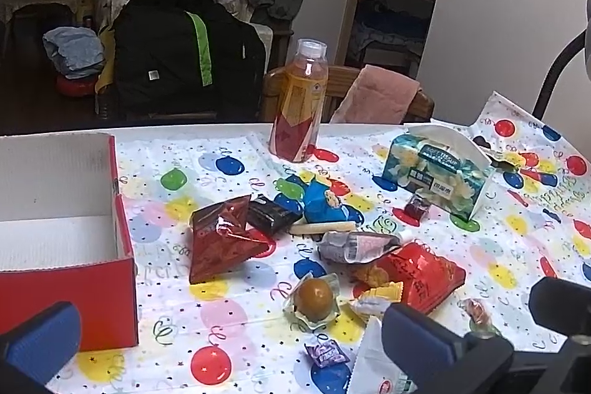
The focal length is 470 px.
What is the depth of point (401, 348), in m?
0.12
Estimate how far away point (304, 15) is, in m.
2.28
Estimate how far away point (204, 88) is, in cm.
216.1
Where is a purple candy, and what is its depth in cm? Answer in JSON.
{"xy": [324, 353], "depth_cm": 40.6}
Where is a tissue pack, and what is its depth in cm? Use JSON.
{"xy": [437, 172], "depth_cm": 64.6}
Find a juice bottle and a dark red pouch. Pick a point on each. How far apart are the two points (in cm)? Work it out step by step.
Juice bottle: pixel (299, 102), depth ≈ 67.8 cm
Dark red pouch: pixel (221, 238), depth ≈ 47.5 cm
Gap across the image ≈ 21.3 cm
Depth gap = 67.8 - 47.5 = 20.3 cm
Total distance = sqrt(gap across the image^2 + depth gap^2) = sqrt(21.3^2 + 20.3^2) = 29.4 cm
